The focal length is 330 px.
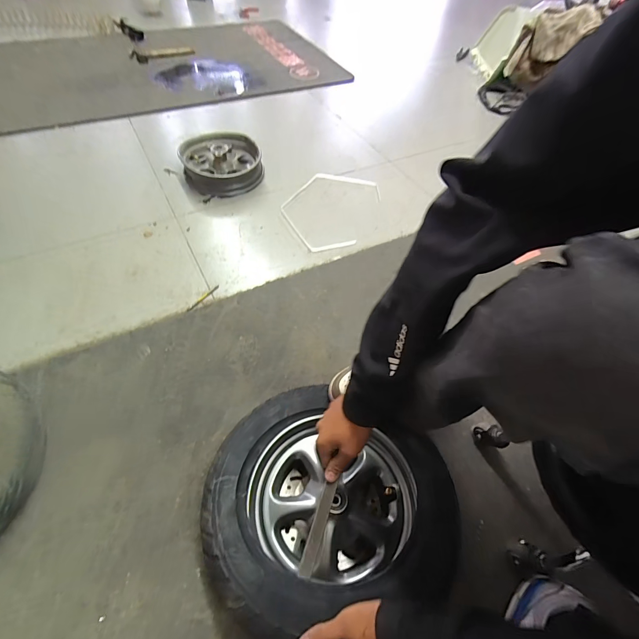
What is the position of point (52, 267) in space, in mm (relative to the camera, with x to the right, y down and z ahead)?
(-714, -138, 871)

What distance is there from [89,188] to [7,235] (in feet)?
0.945

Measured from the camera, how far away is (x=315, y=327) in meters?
0.791

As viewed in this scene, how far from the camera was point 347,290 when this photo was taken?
2.847 ft

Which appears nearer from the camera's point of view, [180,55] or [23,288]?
[23,288]

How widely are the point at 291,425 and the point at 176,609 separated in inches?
12.22

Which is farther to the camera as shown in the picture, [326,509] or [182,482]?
[182,482]

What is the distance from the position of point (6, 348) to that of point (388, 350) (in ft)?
2.843

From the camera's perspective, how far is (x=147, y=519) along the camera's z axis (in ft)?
1.739

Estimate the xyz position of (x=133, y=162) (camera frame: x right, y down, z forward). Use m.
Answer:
(-0.689, -0.580, 1.225)

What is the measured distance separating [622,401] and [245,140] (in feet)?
4.457

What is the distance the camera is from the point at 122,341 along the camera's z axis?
0.738m

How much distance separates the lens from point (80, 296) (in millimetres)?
811

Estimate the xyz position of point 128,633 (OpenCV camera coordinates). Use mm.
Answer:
(-274, 451, 443)

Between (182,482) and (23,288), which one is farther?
(23,288)

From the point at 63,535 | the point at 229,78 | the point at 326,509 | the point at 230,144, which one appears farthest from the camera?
the point at 229,78

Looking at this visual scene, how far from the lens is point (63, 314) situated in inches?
30.79

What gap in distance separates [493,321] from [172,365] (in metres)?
0.675

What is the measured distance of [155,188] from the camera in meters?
1.127

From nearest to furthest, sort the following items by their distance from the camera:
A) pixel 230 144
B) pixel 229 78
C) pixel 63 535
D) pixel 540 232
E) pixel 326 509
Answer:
pixel 540 232
pixel 326 509
pixel 63 535
pixel 230 144
pixel 229 78

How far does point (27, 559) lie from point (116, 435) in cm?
20.8

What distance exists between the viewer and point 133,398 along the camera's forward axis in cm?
65.3

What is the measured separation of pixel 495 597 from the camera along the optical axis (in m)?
0.505
